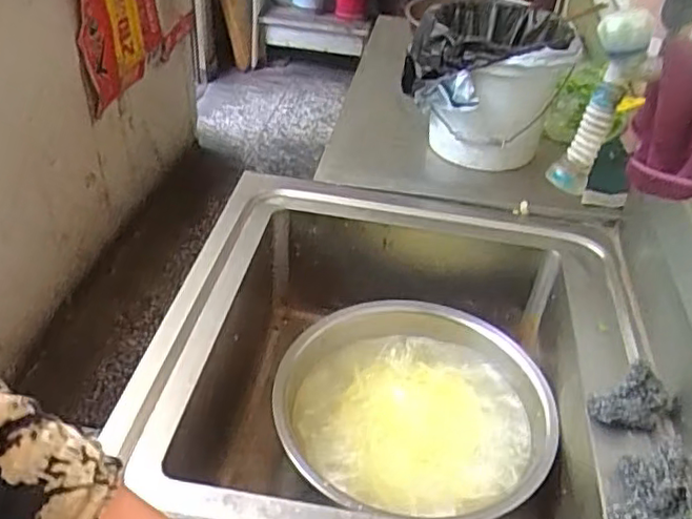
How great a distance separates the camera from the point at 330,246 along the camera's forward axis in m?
0.985

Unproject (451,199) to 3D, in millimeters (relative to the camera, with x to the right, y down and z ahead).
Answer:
(160, -92, 993)

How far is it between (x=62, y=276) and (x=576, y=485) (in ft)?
4.466

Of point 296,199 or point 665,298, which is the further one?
point 296,199

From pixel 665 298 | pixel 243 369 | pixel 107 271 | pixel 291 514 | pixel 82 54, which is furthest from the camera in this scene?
pixel 107 271

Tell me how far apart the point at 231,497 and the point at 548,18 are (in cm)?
88.9

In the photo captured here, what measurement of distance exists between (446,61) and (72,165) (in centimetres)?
109.2

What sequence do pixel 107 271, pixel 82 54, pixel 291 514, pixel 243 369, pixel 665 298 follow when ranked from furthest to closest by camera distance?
1. pixel 107 271
2. pixel 82 54
3. pixel 243 369
4. pixel 665 298
5. pixel 291 514

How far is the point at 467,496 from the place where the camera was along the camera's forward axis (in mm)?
781

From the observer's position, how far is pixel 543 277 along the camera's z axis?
94.0 cm

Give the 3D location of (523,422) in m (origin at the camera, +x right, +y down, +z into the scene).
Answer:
(0.232, 0.214, 0.850)

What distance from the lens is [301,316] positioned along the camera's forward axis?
1.041 metres

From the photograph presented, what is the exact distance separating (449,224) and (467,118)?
168 millimetres

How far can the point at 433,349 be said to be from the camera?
0.948 meters

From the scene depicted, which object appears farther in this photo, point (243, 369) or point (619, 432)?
point (243, 369)

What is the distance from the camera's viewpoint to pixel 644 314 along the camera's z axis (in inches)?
32.99

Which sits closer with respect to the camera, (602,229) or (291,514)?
(291,514)

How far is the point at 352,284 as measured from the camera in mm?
1020

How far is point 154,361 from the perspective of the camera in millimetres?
752

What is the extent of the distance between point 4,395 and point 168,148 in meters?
2.015

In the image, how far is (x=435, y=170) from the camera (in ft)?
3.540

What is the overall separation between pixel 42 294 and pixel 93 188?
342mm

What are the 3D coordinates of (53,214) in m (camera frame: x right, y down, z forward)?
(-0.705, -0.107, 1.619)
